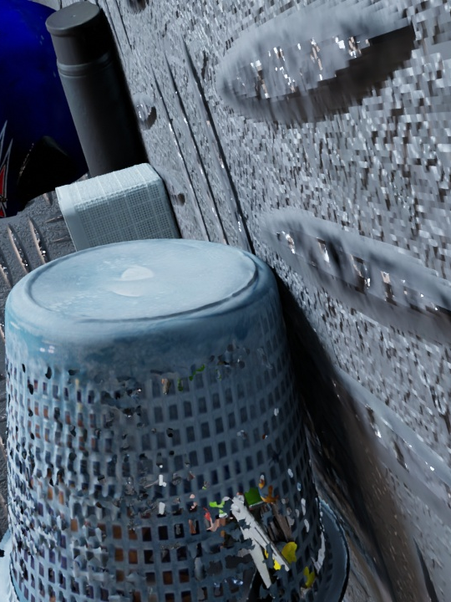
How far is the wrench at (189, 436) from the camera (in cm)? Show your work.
Edge pixels: (182, 375), (189, 512)
Actual span across the view ≈ 16.8 cm
Span in pixels = sqrt((189 - 182)^2 + (512 - 375)^2) = 137 px
Focal length ≈ 770 px
Distance = focal length * actual span / span in pixels = 770 * 16.8 / 137 = 94.4 cm
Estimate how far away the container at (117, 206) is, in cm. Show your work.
Edge pixels: (67, 227), (168, 197)
Actual span across the view ≈ 11.6 cm
Span in pixels = sqrt((168 - 67)^2 + (227 - 197)^2) = 105 px
Distance = focal length * actual span / span in pixels = 770 * 11.6 / 105 = 85.1 cm
